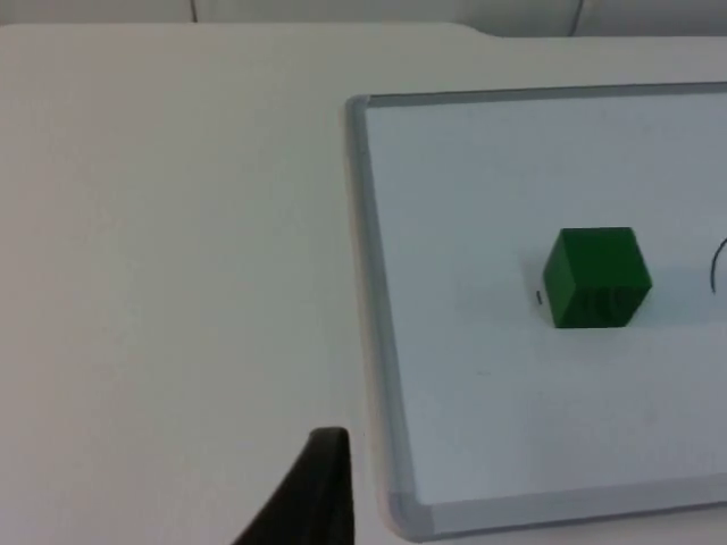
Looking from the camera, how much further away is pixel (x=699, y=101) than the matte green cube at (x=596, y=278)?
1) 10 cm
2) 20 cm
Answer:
2
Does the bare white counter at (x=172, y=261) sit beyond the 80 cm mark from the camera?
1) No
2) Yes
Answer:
1
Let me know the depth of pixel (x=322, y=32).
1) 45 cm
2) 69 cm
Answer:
2
